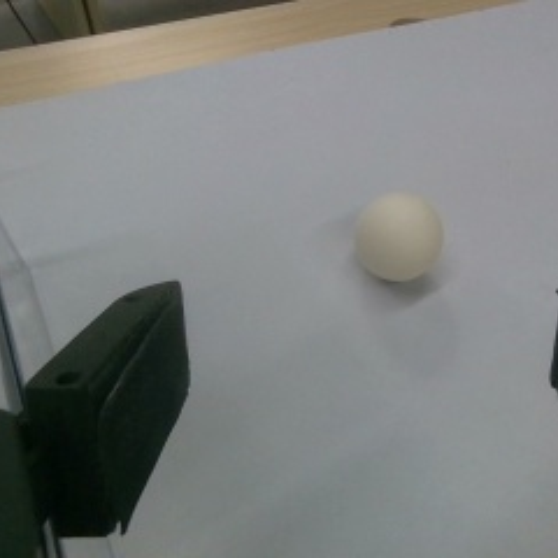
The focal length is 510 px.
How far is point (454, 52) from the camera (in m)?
0.376
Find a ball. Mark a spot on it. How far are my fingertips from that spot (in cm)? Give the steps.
Where the fingertips would meet: pixel (363, 312), depth: about 11.4 cm
Ball: pixel (396, 235), depth: about 21.4 cm
Forward = object depth - fingertip depth = 21.4 - 11.4 = 10.0 cm
Right of the fingertips: about 2.2 cm
Down from the fingertips: about -2.6 cm
Straight-line distance = sqrt(forward^2 + right^2 + down^2) = sqrt(10.0^2 + 2.2^2 + (-2.6)^2) = 10.6 cm
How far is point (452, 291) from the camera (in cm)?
23.9
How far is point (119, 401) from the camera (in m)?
0.070
